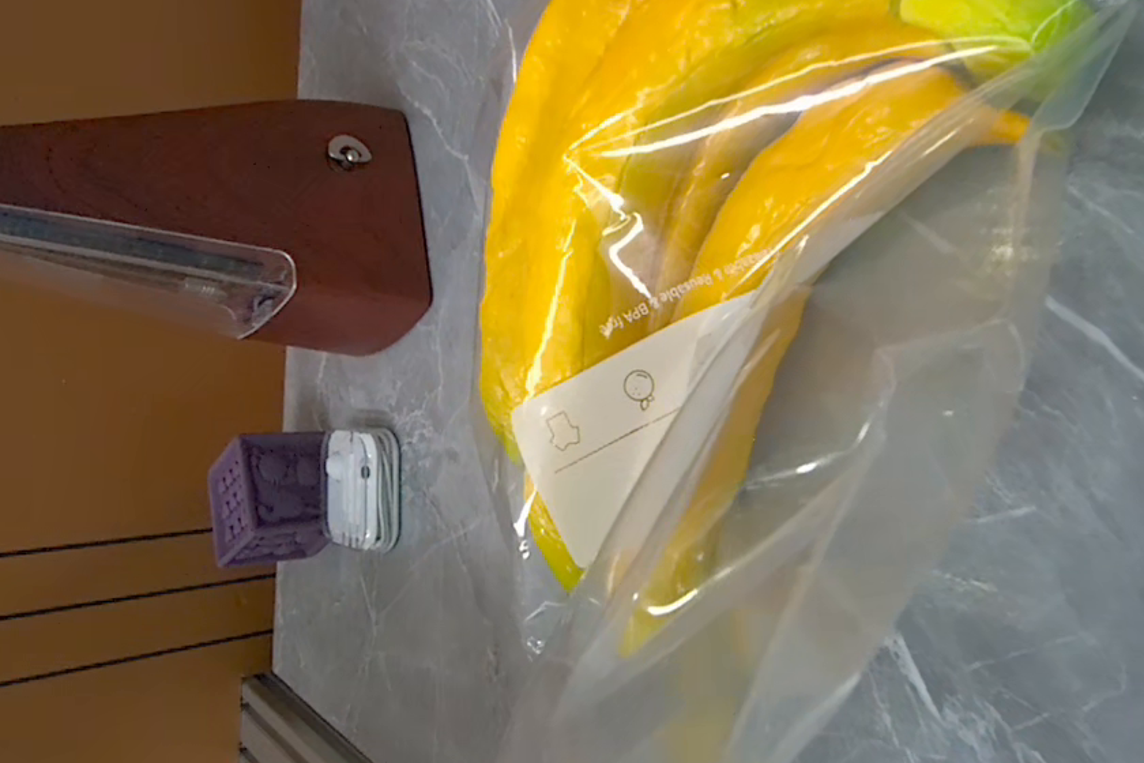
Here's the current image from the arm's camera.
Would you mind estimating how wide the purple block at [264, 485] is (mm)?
Approx. 67 millimeters
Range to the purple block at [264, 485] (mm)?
Approx. 506 millimeters
